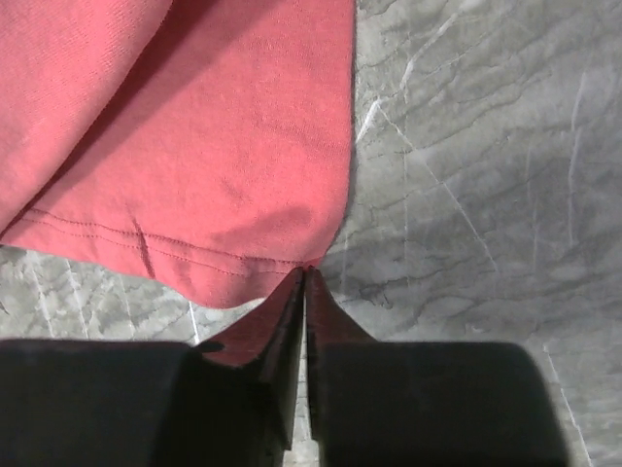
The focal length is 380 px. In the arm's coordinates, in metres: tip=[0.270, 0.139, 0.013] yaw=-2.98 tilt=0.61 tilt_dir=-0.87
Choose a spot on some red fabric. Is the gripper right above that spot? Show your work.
Red fabric: pixel (204, 185)
Going straight down, the gripper lands at: (308, 274)
Error right in the picture ≈ -0.043 m
Error up in the picture ≈ 0.033 m
Picture right, in the arm's axes = (cos(yaw), sin(yaw)) = (cos(-2.98), sin(-2.98)) = (-0.987, -0.161)
Picture up, in the arm's axes = (-sin(yaw), cos(yaw)) = (0.161, -0.987)
Move = error right × picture right + error up × picture up = -0.043 × (-0.987, -0.161) + 0.033 × (0.161, -0.987) = (0.048, -0.026) m
Goal = tip + move = (0.270, 0.139) + (0.048, -0.026) = (0.318, 0.113) m
Length of the move = √(0.048² + (-0.026)²) = 0.055 m
Lined up (within 0.02 m)? 0.055 ≥ 0.02, so no
